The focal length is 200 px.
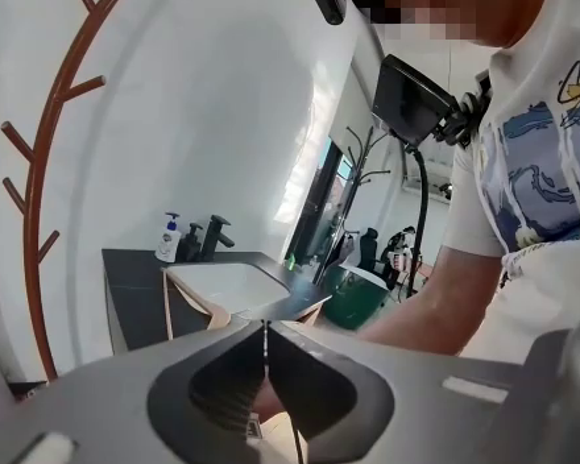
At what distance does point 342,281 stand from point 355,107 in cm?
180.8

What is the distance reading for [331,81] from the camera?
1071 millimetres

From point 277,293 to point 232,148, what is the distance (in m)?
0.603

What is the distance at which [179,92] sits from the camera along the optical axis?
1.639ft

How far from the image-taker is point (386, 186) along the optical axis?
132.59 inches

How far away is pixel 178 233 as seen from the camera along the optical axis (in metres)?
0.598

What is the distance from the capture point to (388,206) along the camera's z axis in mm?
3832

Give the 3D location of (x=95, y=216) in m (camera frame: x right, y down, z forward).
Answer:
(-0.581, -0.043, 0.437)

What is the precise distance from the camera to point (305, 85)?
913 millimetres

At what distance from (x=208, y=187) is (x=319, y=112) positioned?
83.0cm

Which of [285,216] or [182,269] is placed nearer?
[182,269]

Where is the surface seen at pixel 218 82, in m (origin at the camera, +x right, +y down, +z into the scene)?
(-0.247, -0.540, 0.579)

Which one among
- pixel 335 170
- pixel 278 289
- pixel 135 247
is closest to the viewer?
pixel 135 247

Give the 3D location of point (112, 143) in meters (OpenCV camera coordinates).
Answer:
(-0.501, -0.256, 0.409)

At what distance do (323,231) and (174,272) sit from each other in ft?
6.224

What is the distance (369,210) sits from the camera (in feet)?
9.898

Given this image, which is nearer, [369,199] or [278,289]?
[278,289]

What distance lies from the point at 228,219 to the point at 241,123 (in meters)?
0.419

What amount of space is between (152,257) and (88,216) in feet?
0.803

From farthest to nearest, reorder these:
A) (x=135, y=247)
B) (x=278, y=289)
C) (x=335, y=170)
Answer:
(x=335, y=170) > (x=278, y=289) > (x=135, y=247)

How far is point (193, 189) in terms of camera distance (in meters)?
0.674

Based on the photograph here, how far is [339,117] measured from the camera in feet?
5.497

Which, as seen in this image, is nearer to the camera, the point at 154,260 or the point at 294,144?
the point at 154,260
